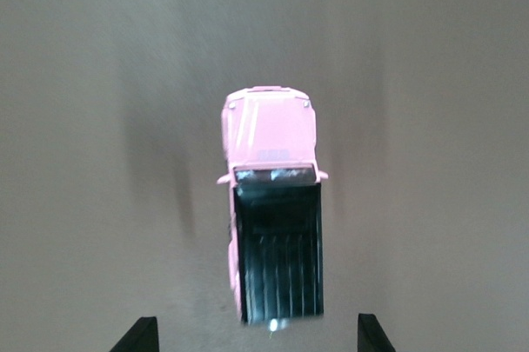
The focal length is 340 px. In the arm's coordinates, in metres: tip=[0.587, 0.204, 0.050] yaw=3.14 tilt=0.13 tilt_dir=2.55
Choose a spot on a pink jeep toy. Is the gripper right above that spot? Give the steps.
Pink jeep toy: at (273, 177)
Where the gripper would land: (256, 279)
Offset right in the image: about 0.008 m
Offset up in the image: about 0.072 m
Image right, in the arm's axes = (cos(yaw), sin(yaw)) = (cos(3.14), sin(3.14)) = (-1.000, 0.002)
Image up, in the arm's axes = (-sin(yaw), cos(yaw)) = (-0.002, -1.000)
Move = offset right * image right + offset up * image up = 0.008 * (-1.000, 0.002) + 0.072 * (-0.002, -1.000) = (-0.008, -0.072) m
Target = tip + move = (0.587, 0.204) + (-0.008, -0.072) = (0.579, 0.132) m
Distance to move = sqrt((-0.008)^2 + (-0.072)^2) = 0.072 m
Lined up (within 0.02 m)? 0.072 >= 0.02, so no
